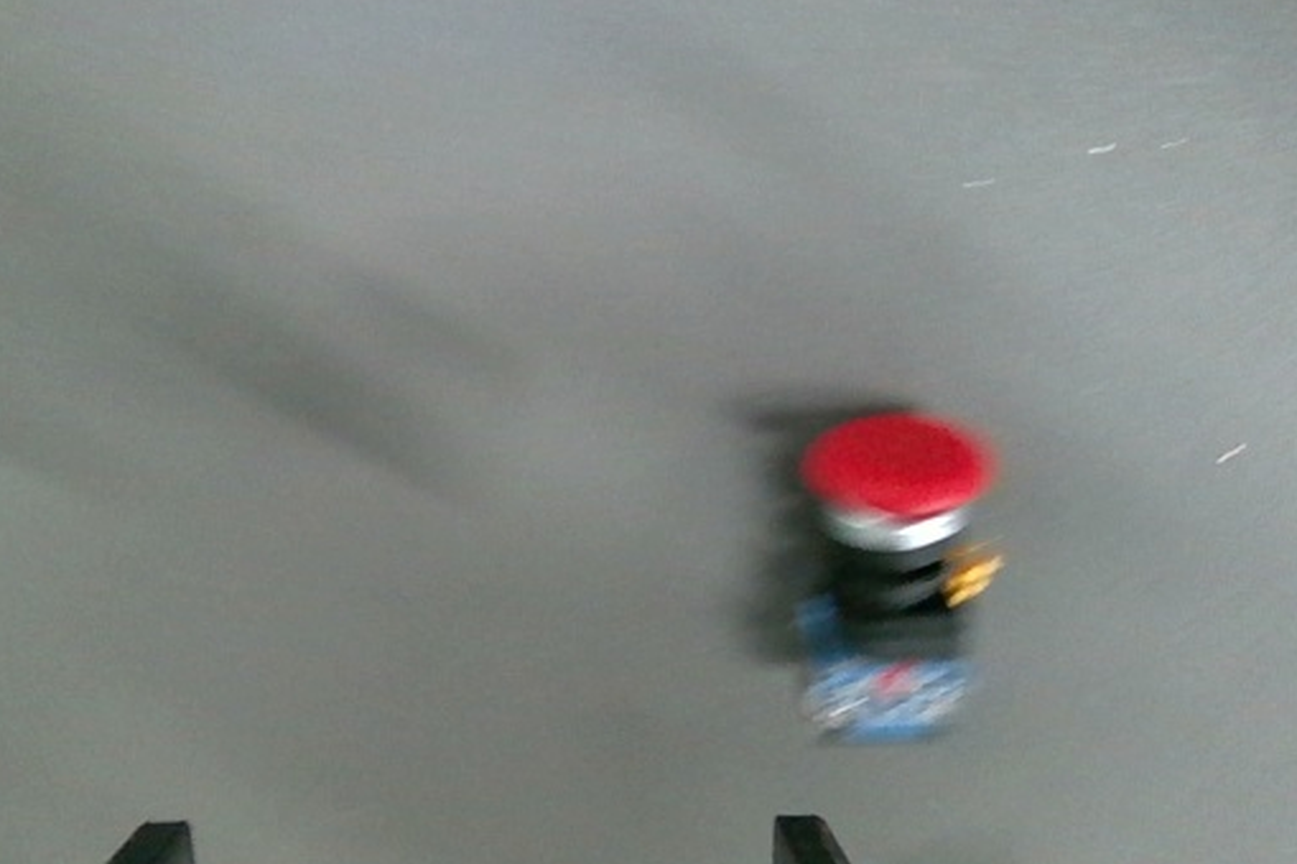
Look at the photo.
the red-capped button longest visible dimension: 4.1 centimetres.
the red-capped button depth value: 22.7 centimetres.
